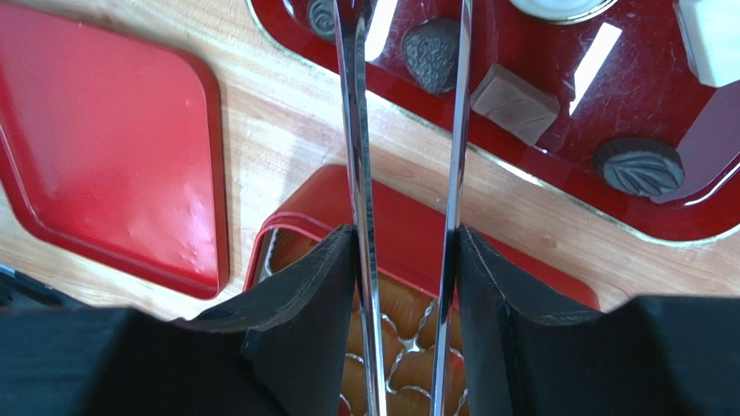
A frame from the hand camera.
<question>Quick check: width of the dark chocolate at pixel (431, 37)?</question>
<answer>23 millimeters.</answer>
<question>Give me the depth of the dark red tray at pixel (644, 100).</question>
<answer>175 millimeters.</answer>
